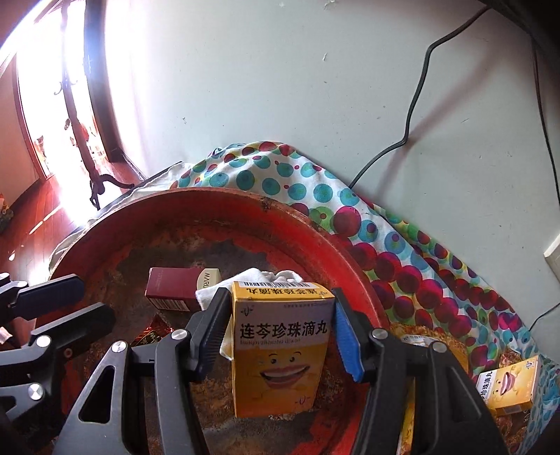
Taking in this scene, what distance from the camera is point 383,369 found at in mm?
56

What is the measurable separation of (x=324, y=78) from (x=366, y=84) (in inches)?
2.17

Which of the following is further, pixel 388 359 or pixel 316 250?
pixel 316 250

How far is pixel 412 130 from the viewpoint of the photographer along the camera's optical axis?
18.2 cm

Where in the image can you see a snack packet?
[427,336]

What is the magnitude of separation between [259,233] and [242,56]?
29.6 cm

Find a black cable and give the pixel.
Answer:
(412, 105)

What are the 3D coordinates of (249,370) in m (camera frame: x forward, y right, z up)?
(0.096, -0.016, -0.069)

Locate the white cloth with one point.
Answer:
(259, 277)

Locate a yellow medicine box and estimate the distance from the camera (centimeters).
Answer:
[280,349], 9.8 centimeters

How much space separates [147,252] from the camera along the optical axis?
0.664 ft

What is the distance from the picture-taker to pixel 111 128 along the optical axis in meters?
1.227

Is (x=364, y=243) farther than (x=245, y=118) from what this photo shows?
No

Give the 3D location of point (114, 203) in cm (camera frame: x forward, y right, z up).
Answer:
(44.4, -43.8, 9.2)

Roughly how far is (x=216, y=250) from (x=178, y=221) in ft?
0.204

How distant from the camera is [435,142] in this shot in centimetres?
17.1

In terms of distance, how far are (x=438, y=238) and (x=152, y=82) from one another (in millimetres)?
835

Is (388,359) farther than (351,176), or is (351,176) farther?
(351,176)

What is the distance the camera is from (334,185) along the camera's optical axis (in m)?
0.254

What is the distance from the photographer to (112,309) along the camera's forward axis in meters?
0.156

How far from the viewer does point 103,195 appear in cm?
105.6
